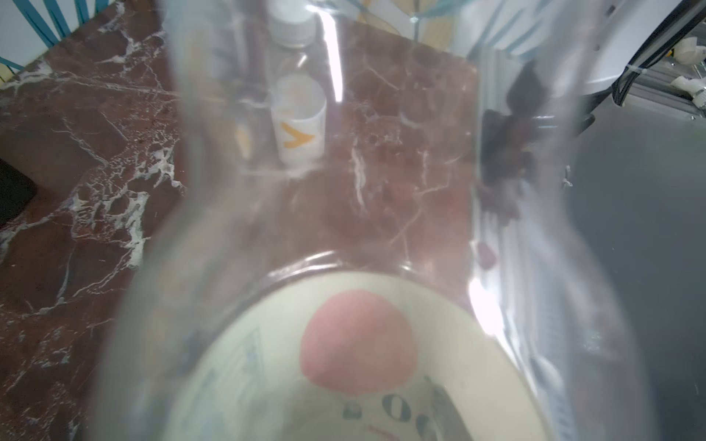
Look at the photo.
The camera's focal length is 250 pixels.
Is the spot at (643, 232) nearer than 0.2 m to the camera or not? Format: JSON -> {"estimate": false}
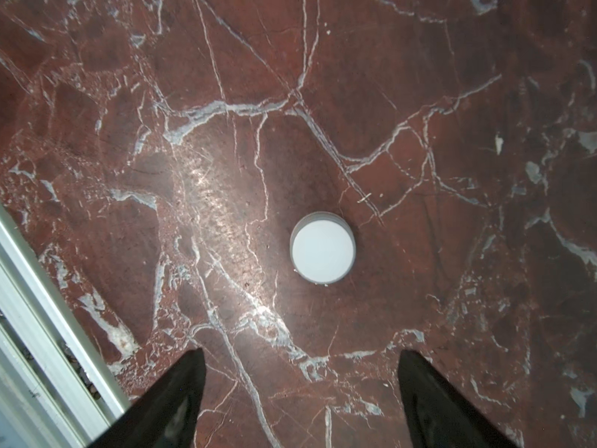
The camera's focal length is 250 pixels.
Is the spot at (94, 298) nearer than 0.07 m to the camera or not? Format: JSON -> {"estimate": false}
